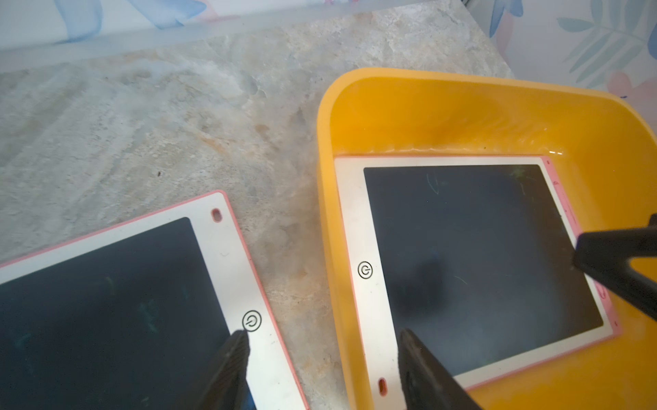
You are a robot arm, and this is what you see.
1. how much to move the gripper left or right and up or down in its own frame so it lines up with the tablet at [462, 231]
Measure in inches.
Go 5.2in right and 1.2in down.
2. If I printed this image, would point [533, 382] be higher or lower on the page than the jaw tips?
In the image, point [533, 382] appears lower than the jaw tips.
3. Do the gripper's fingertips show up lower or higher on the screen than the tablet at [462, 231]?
The gripper's fingertips are lower in the image.
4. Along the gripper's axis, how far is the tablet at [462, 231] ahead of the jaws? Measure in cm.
12.5cm forward.
